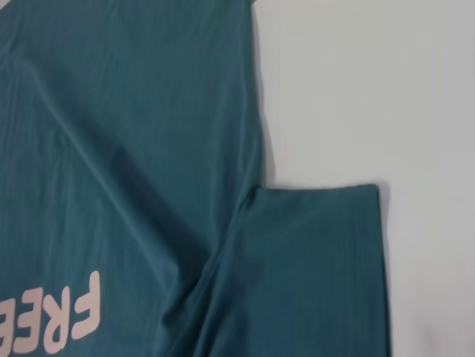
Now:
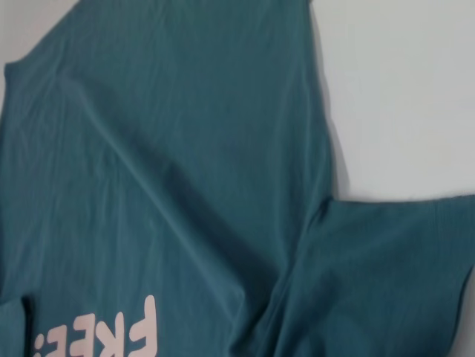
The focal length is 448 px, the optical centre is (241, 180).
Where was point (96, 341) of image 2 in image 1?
[43, 313]
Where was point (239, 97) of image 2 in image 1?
[184, 87]
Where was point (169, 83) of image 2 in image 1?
[120, 69]
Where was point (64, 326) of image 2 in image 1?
[13, 299]
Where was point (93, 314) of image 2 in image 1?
[41, 288]
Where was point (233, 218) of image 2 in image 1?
[173, 201]
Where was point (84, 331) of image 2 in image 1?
[32, 304]
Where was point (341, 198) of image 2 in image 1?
[267, 185]
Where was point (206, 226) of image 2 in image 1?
[149, 208]
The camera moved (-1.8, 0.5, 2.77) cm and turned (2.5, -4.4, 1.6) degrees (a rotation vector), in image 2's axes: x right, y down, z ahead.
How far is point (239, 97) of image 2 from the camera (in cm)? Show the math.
In image 1: (184, 87)
Lens distortion: small
With the camera's turn undone = (184, 87) rotated by (-2.5, 4.4, -1.6) degrees = (217, 109)
Shift in x = 217 − 239 = -22 px
Pixels from centre = 217 − 241 = -24 px
Depth = (focal length × move right − pixels from centre × move ahead) ÷ shift = (448 × (-1.8) − (-24) × 2.77) ÷ (-22) = (-806.4 − (-66.48)) ÷ (-22) = -739.92 ÷ (-22) = 33.6 cm
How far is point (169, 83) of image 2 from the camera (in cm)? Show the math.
In image 1: (120, 69)
Lens distortion: small
With the camera's turn undone = (120, 69) rotated by (-2.5, 4.4, -1.6) degrees = (155, 94)
Shift in x = 155 − 169 = -14 px
Pixels from centre = 155 − 241 = -86 px
Depth = (focal length × move right − pixels from centre × move ahead) ÷ shift = (448 × (-1.8) − (-86) × 2.77) ÷ (-14) = (-806.4 − (-238.22)) ÷ (-14) = -568.18 ÷ (-14) = 40.6 cm
